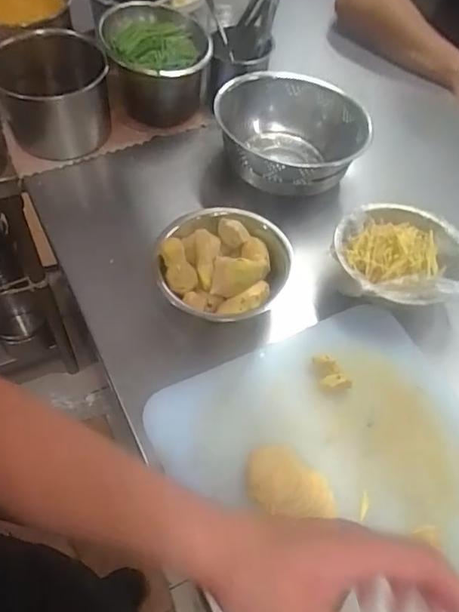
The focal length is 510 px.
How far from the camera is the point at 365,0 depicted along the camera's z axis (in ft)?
3.412

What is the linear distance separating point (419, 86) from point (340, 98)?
30.5 cm

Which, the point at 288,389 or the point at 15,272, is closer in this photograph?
the point at 288,389

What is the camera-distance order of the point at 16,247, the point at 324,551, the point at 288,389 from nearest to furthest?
the point at 324,551
the point at 288,389
the point at 16,247

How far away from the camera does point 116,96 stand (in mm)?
845

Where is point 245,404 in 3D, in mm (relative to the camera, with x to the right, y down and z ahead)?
(19, 115, 583)

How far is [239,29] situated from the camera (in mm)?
900

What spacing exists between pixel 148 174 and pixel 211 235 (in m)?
0.230

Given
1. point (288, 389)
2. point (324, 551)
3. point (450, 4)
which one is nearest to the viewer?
point (324, 551)

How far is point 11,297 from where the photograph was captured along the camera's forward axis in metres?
1.363

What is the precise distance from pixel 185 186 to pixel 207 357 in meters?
0.281

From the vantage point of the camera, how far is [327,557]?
0.269 metres

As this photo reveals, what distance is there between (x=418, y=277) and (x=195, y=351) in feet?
0.986

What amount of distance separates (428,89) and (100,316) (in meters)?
0.774

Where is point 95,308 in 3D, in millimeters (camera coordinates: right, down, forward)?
(-185, 5, 701)

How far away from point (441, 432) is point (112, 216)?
1.843 ft

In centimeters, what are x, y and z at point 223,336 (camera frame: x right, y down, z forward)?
(-0.9, 4.3, 69.9)

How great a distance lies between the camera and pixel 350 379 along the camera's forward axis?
58.3 cm

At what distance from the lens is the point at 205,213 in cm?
68.1

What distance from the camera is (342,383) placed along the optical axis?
1.911ft

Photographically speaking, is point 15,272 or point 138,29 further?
point 15,272

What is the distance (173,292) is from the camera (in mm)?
628

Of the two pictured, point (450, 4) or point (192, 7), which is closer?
point (192, 7)
